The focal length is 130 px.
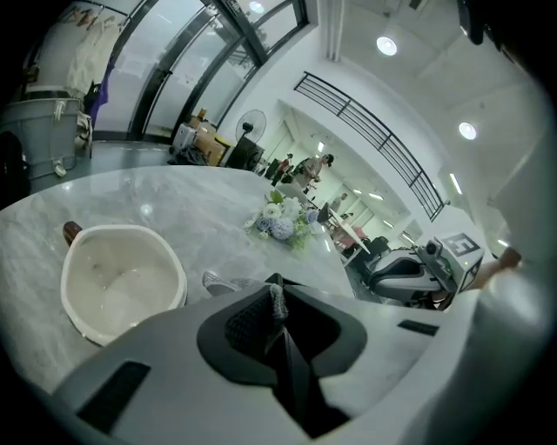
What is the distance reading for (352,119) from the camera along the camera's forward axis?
284.2 centimetres

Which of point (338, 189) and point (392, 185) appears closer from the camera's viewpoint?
point (392, 185)

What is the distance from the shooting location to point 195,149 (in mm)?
1783

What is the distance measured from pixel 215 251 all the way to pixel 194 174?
266 millimetres

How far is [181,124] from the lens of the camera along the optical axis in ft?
5.053

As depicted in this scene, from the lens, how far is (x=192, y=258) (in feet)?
0.538

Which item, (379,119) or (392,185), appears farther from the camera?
(392,185)

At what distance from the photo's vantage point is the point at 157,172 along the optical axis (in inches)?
9.10

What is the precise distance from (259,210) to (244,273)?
0.167 meters

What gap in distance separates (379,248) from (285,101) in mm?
4802

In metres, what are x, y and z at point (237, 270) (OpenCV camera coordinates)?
(-0.062, 0.077, 0.198)

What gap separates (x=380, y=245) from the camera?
2.740 m

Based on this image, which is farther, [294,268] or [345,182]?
[345,182]

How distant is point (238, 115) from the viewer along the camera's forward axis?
241.5cm

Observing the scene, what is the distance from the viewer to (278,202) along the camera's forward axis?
0.354m

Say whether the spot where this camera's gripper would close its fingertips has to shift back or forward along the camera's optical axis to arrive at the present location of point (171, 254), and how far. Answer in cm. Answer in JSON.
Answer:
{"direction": "back", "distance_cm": 2.0}

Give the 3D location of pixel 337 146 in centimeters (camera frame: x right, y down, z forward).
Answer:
(197.5, -245.9, 370.4)

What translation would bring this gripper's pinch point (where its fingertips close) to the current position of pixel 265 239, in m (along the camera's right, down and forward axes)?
(-0.035, -0.012, 0.203)

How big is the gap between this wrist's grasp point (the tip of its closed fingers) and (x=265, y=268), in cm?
13.8

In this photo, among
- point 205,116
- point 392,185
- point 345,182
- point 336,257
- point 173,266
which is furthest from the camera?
point 345,182

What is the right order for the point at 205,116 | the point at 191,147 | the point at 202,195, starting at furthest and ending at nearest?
the point at 205,116 → the point at 191,147 → the point at 202,195

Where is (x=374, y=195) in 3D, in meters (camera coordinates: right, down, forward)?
(3.667, -0.977, 4.201)

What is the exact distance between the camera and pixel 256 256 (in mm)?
250

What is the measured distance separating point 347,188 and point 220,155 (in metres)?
4.827

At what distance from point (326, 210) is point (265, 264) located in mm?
2030

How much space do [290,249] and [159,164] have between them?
2.155 metres

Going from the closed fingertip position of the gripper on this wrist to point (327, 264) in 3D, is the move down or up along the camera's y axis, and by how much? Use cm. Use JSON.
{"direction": "down", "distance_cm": 9.5}
